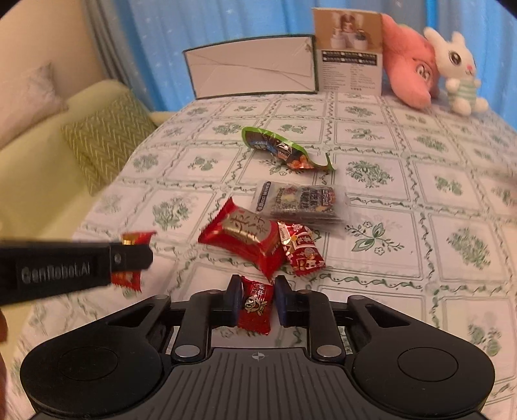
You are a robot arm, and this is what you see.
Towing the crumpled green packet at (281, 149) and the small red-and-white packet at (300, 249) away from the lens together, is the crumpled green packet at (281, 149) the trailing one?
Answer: No
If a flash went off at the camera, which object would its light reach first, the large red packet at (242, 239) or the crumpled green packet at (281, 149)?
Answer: The large red packet
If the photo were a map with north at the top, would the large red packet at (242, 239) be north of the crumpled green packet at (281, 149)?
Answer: No
